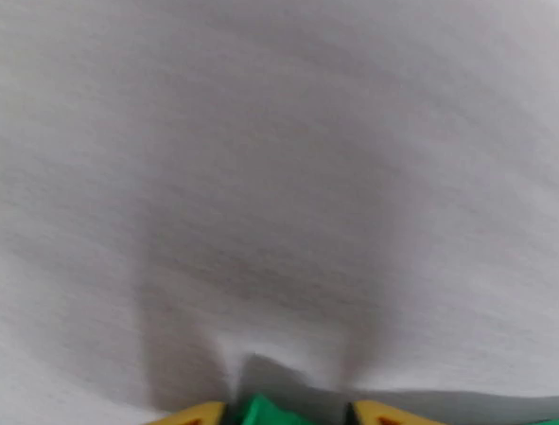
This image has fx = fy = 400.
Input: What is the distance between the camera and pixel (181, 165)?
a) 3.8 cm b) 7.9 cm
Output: b
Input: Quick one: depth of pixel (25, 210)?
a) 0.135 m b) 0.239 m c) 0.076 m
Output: c
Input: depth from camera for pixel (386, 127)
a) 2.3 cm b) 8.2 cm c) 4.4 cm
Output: b
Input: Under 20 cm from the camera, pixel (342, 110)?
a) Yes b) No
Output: a
